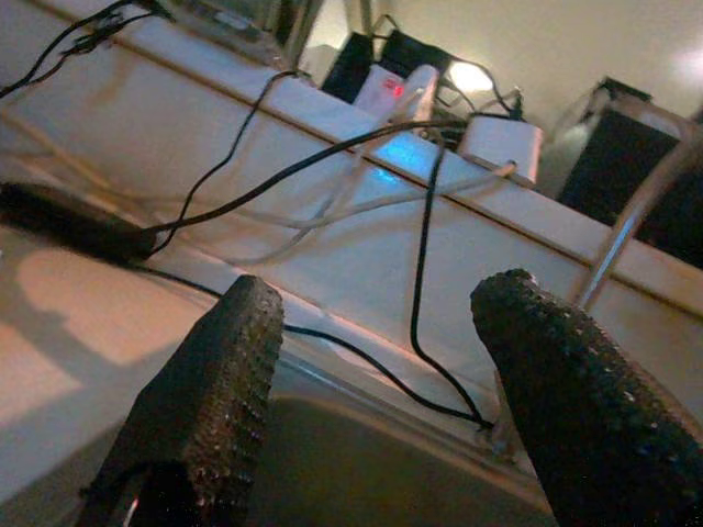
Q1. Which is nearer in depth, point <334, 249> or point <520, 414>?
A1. Point <520, 414> is in front.

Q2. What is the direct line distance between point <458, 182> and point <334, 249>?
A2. 142 mm or so.

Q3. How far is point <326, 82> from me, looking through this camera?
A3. It's roughly 491 mm from the lens.

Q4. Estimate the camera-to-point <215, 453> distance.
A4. Its depth is about 60 mm.

